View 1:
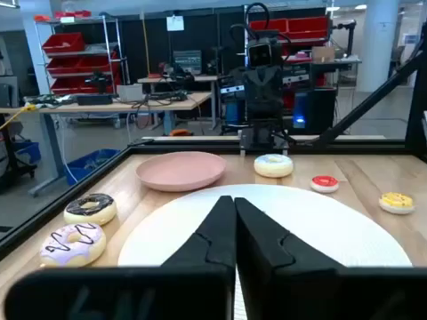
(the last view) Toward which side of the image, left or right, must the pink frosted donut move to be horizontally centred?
Right
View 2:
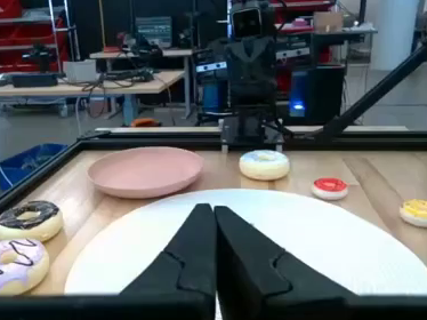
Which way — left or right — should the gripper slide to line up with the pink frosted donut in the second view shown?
Left
